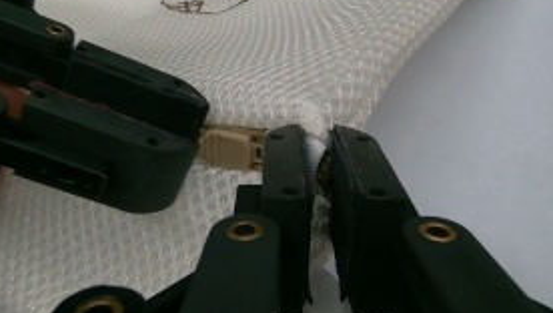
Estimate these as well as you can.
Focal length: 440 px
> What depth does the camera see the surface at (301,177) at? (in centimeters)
8.4cm
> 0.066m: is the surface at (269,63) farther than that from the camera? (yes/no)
Yes
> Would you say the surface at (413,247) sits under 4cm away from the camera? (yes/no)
No
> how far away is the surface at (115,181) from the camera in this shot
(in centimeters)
10.2cm
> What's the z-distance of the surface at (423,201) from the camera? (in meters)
0.159m
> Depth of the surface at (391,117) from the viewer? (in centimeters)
18.3cm
